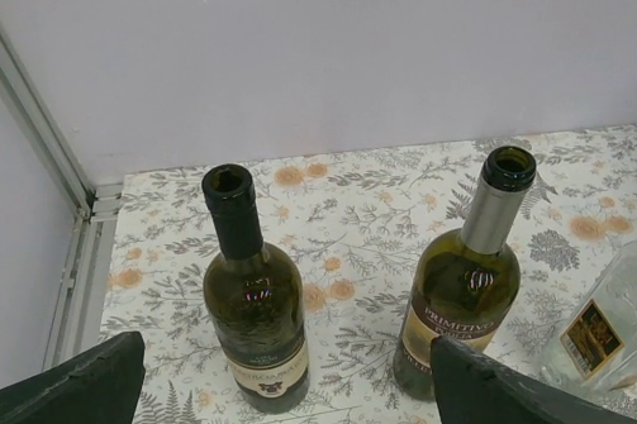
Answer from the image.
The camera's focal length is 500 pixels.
Scanning the image left to right, which of the brown label @ (590,341) or the bottle @ (467,274) would the arm reach last?
the brown label
Which side edge of the image is the brown label @ (590,341) not nearer to than the bottle @ (467,274), left or right?
left
Tearing strips off a print of this image starting at its top, which of the brown label @ (590,341) or the bottle @ (467,274) is torn away first?
the bottle
